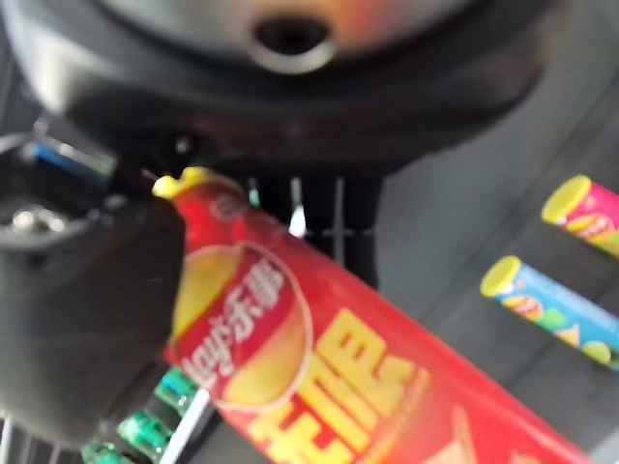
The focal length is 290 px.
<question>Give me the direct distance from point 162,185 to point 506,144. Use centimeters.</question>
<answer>60.7</answer>
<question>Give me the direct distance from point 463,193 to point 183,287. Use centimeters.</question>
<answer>58.3</answer>
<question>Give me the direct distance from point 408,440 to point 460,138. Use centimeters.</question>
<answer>7.4</answer>
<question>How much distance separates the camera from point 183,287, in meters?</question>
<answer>0.080</answer>
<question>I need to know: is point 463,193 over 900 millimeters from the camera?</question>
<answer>No.</answer>
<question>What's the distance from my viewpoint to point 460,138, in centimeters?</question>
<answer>7.0</answer>
